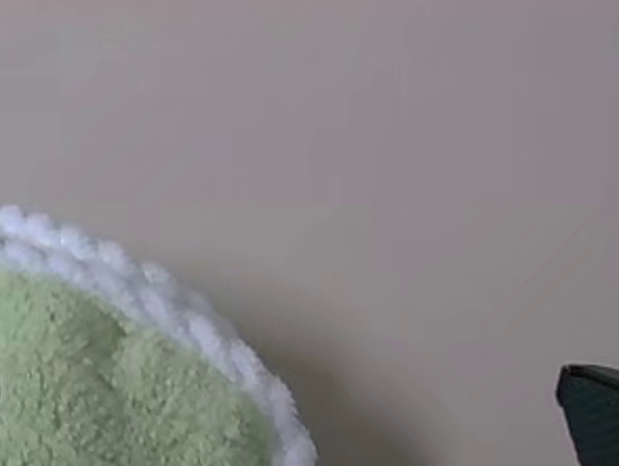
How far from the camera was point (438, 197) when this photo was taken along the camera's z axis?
0.238 meters

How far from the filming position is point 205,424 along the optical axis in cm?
13.6

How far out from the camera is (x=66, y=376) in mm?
140

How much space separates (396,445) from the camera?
174 mm

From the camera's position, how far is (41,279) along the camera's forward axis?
157 mm

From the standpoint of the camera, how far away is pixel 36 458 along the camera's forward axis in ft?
0.431

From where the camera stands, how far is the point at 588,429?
0.328 feet
